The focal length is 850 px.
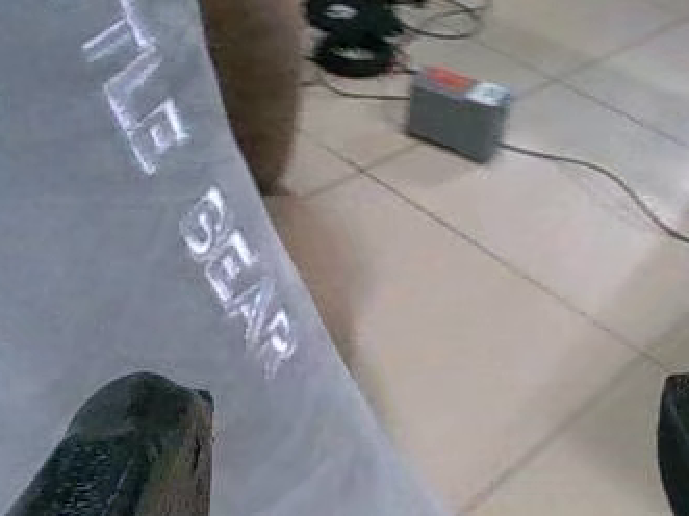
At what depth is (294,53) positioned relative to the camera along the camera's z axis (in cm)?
64.2

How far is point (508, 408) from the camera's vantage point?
986 mm

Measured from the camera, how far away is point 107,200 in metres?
0.280

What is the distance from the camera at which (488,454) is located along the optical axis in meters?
0.930

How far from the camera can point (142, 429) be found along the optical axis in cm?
8.2

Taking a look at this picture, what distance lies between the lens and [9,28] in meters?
0.252

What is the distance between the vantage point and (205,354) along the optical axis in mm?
316

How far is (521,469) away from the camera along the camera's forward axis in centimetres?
91.7

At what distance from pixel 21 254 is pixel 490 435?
766 millimetres

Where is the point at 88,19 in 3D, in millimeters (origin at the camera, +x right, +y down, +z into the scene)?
(-77, -71, 268)

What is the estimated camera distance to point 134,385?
0.098m

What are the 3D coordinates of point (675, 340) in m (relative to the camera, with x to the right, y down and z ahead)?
(0.435, 0.108, 1.098)

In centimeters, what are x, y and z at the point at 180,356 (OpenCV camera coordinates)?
(-5.9, 3.6, 30.7)
